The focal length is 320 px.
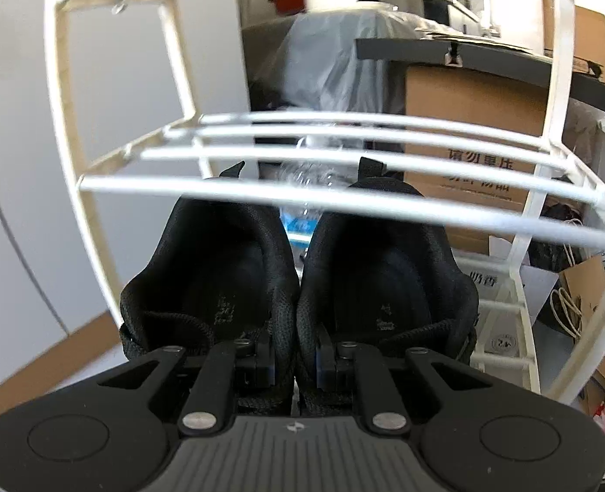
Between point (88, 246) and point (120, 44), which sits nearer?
point (88, 246)

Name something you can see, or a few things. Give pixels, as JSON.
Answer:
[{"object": "white wire shoe rack", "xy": [344, 199]}]

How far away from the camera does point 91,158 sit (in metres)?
0.396

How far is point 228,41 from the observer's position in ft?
1.607

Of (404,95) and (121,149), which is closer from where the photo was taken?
(121,149)

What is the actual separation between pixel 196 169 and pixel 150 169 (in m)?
0.091

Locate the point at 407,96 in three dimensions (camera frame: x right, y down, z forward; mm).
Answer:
(186, -265, 506)

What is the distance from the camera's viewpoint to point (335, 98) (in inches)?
24.13

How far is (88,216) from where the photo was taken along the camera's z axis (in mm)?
247

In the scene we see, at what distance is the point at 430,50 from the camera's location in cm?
38.4

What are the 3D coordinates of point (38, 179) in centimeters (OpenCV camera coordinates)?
(-37.7, -9.7, 33.9)

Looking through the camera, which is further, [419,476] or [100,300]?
[100,300]

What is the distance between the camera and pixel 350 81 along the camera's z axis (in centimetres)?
57.8

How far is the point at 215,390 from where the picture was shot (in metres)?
0.067

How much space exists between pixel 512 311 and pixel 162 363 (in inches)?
13.37

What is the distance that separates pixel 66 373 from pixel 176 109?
1.724ft

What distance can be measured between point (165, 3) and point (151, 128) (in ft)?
0.740

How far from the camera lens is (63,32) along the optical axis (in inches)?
6.68
